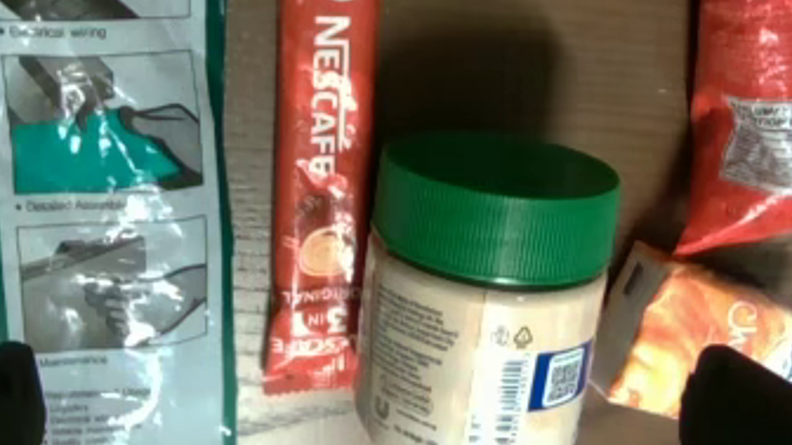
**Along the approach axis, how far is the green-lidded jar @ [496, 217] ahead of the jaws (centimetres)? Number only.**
8

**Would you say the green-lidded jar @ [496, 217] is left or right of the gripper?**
right

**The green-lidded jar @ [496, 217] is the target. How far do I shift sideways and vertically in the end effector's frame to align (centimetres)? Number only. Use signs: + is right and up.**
[3, -3]

